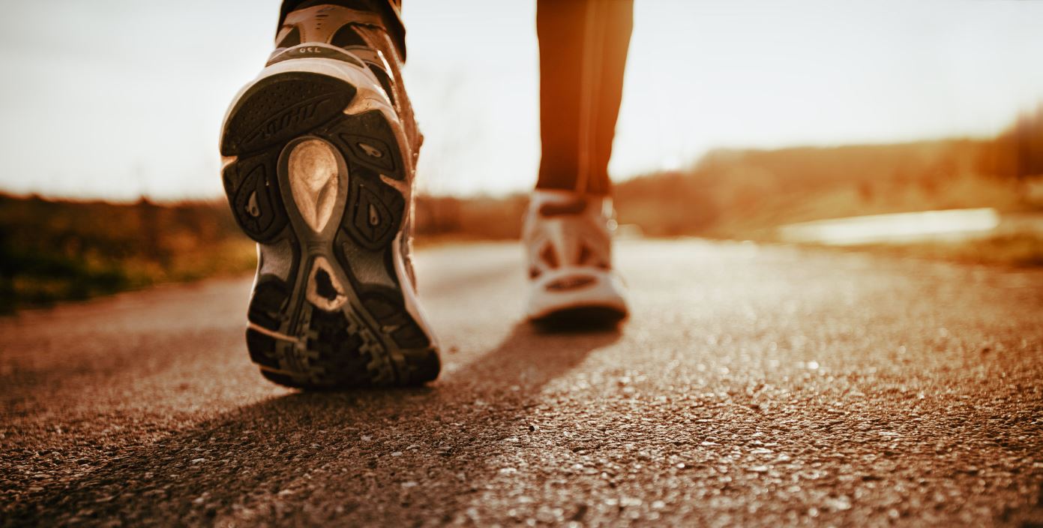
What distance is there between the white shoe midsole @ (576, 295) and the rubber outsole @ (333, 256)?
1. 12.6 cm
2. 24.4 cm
2

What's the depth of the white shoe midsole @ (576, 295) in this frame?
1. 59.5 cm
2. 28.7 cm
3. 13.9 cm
1

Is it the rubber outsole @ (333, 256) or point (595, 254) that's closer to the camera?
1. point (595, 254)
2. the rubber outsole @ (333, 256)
2

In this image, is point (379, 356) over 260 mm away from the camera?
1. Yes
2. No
1

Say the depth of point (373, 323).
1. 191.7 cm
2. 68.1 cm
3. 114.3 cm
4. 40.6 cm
4

